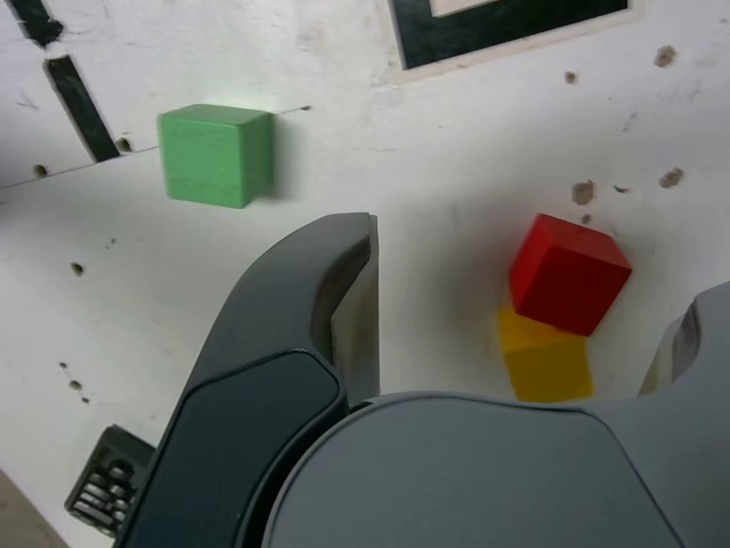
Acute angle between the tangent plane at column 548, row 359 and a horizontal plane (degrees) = 3°
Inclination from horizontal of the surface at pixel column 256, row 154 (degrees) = 88°
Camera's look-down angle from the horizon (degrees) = 60°
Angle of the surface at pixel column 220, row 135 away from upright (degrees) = 88°
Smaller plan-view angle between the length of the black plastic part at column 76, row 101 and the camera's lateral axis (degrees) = 72°
